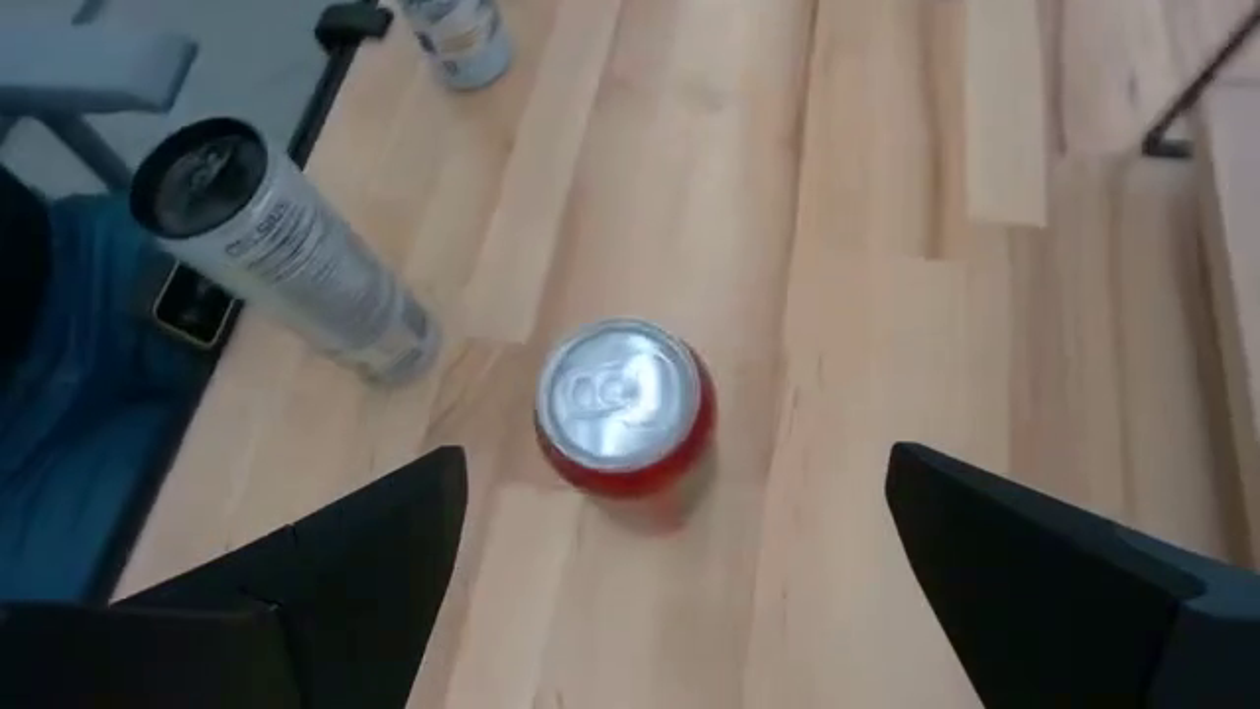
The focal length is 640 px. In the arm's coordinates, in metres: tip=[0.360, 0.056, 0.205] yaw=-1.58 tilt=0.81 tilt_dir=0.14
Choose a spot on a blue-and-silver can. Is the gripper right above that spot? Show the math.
Blue-and-silver can: at (475, 58)
Going straight down, the gripper lands at: (717, 590)
Error right in the image ≈ -0.143 m
Error up in the image ≈ 0.337 m
Image right, in the arm's axes = (cos(yaw), sin(yaw)) = (cos(-1.58), sin(-1.58)) = (-0.009, -1.000)
Image up, in the arm's axes = (-sin(yaw), cos(yaw)) = (1.000, -0.009)
Move = error right × image right + error up × image up = -0.143 × (-0.009, -1.000) + 0.337 × (1.000, -0.009) = (0.338, 0.140) m
Goal = tip + move = (0.360, 0.056) + (0.338, 0.140) = (0.698, 0.196) m
Length of the move = √(0.338² + 0.140²) = 0.366 m
Lined up (within 0.02 m)? 0.366 ≥ 0.02, so no
